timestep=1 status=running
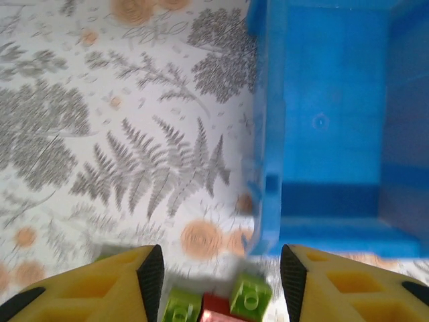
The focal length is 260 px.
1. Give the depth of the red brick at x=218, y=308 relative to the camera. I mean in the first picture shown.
9.5 in
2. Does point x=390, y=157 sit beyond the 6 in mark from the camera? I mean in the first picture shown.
yes
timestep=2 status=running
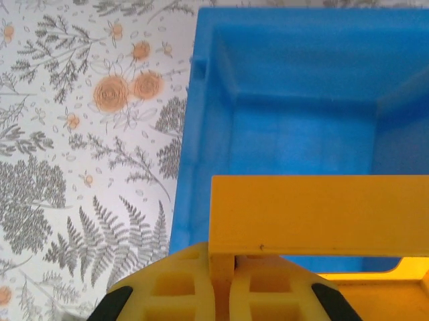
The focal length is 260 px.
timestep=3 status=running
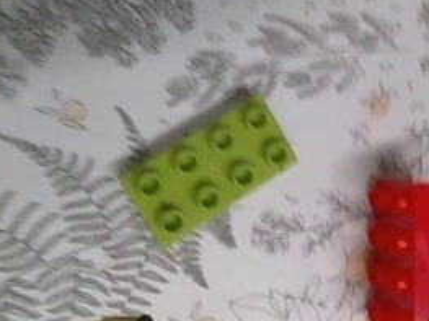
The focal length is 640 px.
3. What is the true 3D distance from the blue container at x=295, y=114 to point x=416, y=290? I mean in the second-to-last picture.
6.4 in
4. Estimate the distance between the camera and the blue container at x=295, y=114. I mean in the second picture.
9.5 in
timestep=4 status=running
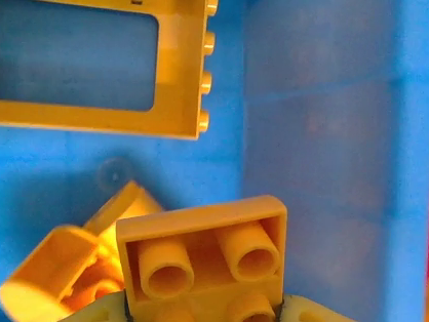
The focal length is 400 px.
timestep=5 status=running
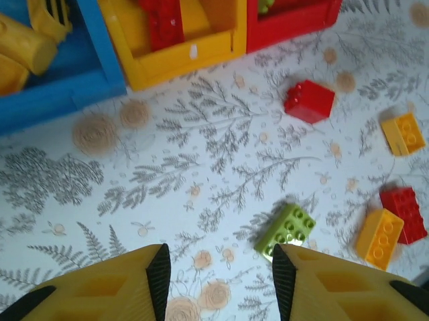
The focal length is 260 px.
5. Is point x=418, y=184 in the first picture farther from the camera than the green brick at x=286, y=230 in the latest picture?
no
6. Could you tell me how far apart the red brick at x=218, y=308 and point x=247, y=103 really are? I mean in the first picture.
7.7 in
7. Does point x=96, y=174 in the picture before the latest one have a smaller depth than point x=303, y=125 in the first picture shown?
yes
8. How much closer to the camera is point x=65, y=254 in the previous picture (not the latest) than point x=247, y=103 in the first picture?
4.0 in
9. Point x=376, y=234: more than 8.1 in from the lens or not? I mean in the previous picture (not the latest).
no
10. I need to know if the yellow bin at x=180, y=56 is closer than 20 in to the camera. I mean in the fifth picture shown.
yes
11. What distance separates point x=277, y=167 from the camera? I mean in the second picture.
9.5 in
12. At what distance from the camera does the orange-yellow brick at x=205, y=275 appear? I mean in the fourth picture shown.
3.0 in
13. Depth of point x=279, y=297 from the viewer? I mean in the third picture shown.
10.4 in
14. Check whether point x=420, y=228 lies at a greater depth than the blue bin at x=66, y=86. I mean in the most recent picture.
yes
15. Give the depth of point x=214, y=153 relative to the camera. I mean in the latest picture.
10.9 in
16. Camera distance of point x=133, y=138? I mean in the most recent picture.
10.1 in
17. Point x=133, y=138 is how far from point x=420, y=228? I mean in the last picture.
13.5 in
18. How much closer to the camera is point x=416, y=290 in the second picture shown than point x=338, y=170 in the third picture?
6.2 in
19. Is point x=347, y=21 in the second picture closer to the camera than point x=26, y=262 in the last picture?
yes
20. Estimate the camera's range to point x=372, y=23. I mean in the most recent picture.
13.7 in
